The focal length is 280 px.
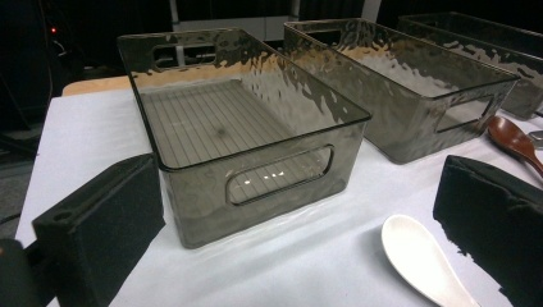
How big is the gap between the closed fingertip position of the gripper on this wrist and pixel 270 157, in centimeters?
6.5

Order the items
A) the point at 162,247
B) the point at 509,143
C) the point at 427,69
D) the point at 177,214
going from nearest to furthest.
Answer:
the point at 177,214
the point at 162,247
the point at 509,143
the point at 427,69

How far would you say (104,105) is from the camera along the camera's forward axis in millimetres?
348

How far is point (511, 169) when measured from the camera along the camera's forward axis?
292 millimetres

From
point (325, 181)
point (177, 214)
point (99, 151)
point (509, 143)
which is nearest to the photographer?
point (177, 214)

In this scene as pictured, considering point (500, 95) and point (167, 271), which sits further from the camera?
point (500, 95)

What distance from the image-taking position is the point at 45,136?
29.2 centimetres

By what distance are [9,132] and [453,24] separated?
1.541m

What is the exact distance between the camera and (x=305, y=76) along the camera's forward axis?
273 mm

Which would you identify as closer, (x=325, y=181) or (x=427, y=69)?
(x=325, y=181)

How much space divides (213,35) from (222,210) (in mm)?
269

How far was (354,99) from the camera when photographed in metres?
0.317

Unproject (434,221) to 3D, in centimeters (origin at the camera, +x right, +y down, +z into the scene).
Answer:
(13.6, 5.7, 23.0)

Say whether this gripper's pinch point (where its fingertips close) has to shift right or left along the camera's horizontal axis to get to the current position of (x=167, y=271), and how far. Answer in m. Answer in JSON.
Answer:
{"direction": "left", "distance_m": 0.079}

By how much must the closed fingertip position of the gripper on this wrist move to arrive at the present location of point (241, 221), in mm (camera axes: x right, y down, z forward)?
(-32, 42, 91)

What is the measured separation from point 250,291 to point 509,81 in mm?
323

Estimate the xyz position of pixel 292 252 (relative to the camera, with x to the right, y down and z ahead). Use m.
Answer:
(0.015, 0.071, 0.200)

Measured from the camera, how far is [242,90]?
0.394 m

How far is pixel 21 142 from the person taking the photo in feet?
3.502

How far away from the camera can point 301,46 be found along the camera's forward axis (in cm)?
38.4

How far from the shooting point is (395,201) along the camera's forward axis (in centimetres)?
24.6

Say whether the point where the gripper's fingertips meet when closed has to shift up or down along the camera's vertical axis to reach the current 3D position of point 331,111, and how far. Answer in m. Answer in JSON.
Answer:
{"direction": "up", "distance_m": 0.046}

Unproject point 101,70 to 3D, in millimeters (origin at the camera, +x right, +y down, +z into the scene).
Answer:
(-1091, -534, 1773)

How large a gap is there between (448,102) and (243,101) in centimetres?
23.1

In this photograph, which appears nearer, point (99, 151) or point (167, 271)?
point (167, 271)

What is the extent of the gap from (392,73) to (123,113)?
394 mm

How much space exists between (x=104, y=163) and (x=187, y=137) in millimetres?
82
